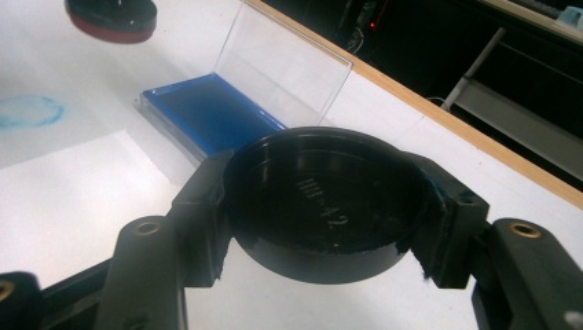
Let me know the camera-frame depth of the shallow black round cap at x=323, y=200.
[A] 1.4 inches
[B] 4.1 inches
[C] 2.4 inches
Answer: B
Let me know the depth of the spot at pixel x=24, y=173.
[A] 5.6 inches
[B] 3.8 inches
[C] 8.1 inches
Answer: C
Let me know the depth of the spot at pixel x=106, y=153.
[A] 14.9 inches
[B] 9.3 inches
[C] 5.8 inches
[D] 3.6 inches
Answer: B
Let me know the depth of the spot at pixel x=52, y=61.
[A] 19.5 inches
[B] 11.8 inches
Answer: B
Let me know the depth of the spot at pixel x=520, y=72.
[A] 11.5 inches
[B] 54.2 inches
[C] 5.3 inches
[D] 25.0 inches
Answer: B
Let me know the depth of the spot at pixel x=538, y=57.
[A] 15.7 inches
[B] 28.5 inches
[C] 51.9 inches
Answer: C
